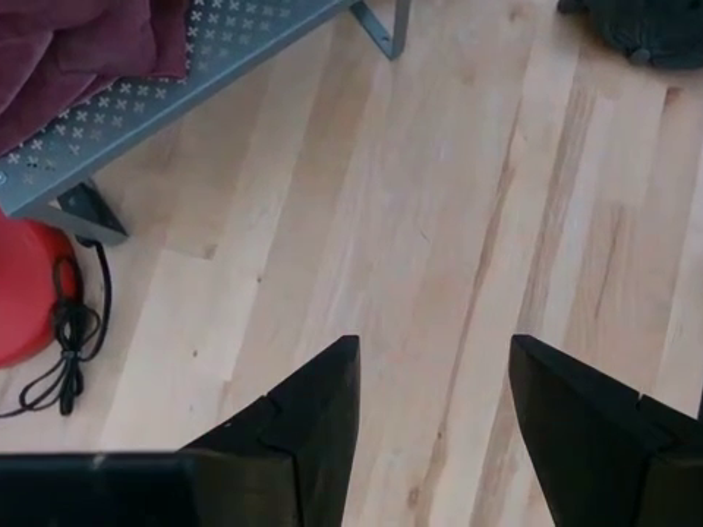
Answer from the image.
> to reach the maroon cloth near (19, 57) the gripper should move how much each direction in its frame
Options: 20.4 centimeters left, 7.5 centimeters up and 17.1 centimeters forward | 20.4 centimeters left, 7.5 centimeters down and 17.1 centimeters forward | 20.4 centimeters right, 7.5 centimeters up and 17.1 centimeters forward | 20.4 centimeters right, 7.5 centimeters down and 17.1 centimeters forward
20.4 centimeters left, 7.5 centimeters up and 17.1 centimeters forward
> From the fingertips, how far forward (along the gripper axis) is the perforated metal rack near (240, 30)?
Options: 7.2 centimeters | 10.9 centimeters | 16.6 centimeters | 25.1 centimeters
25.1 centimeters
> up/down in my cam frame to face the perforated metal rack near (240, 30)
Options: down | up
up
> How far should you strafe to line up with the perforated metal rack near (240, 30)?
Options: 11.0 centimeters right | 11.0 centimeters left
11.0 centimeters left
